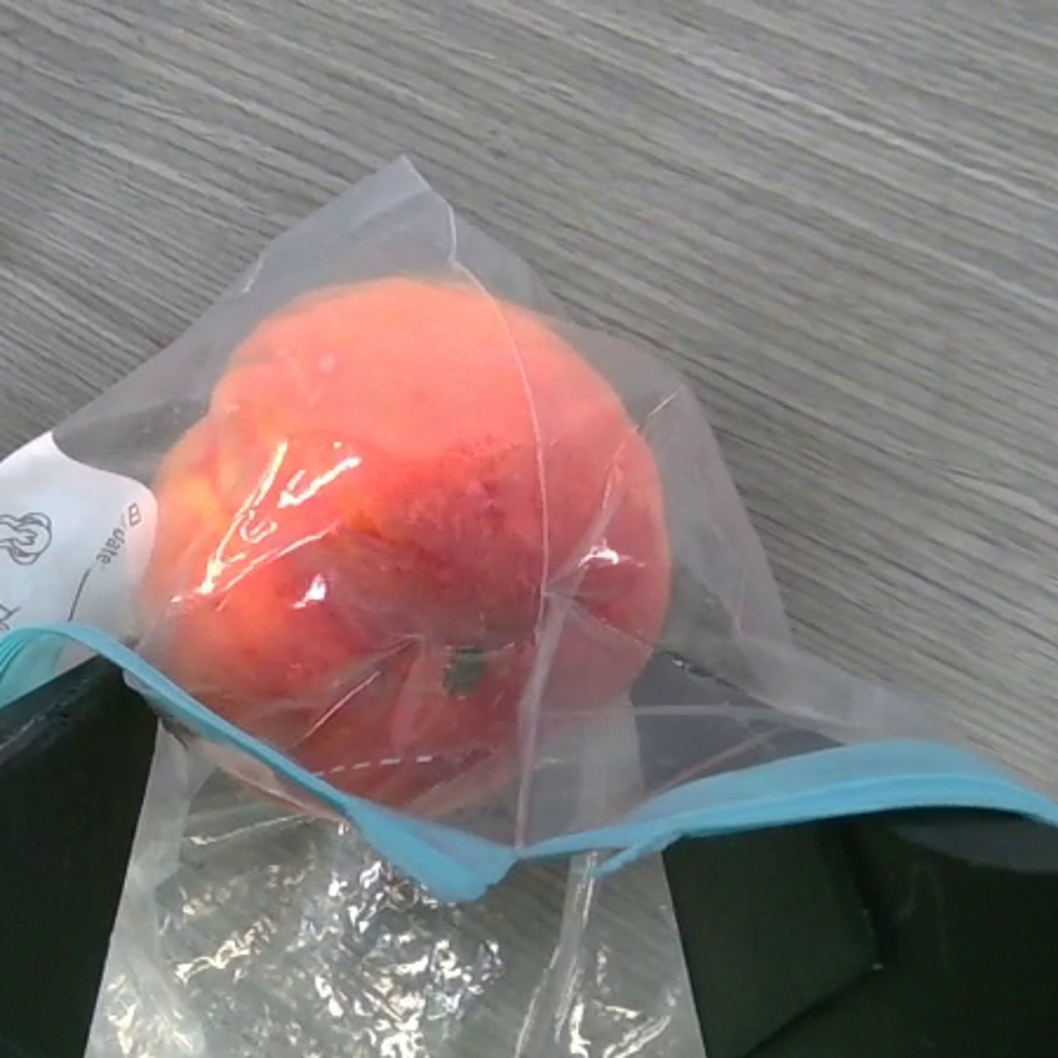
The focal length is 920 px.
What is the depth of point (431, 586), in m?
0.112
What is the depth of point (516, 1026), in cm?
17.2
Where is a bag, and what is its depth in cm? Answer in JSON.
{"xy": [405, 534], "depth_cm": 11.1}
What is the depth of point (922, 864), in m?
0.069
